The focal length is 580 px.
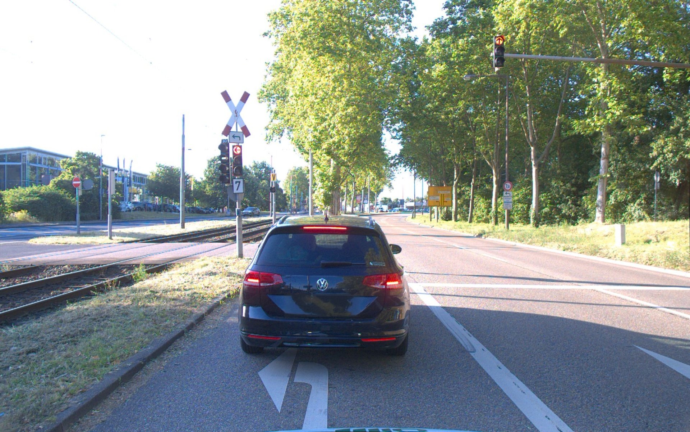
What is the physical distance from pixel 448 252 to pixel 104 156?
63678 millimetres

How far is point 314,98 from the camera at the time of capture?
37.1 metres

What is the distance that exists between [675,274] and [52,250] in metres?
21.1

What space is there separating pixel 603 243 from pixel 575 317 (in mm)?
15978

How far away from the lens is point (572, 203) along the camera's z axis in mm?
51338

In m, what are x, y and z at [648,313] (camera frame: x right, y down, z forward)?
(4.69, 1.51, 9.14)

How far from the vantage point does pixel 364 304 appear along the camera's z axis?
539cm

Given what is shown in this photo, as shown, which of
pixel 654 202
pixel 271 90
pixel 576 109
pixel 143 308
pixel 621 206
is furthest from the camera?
pixel 271 90

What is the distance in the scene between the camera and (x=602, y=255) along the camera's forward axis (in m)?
20.7

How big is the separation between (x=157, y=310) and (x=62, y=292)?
4.64m

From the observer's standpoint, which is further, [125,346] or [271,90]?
[271,90]

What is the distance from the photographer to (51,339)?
626 centimetres

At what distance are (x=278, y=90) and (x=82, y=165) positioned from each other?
101 feet

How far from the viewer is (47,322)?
7515mm

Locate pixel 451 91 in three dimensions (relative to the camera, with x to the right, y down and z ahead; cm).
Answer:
(856, -974, 4906)

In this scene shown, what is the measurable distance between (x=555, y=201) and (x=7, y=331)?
170ft

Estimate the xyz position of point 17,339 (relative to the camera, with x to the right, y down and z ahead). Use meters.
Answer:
(-3.65, 1.32, 6.36)

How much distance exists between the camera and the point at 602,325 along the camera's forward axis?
26.7ft

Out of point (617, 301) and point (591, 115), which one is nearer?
point (617, 301)

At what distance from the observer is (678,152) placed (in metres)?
28.7

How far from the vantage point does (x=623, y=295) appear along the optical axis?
36.3 ft

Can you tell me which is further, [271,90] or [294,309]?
[271,90]

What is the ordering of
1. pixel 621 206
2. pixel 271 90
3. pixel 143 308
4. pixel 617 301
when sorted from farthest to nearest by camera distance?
pixel 271 90, pixel 621 206, pixel 617 301, pixel 143 308
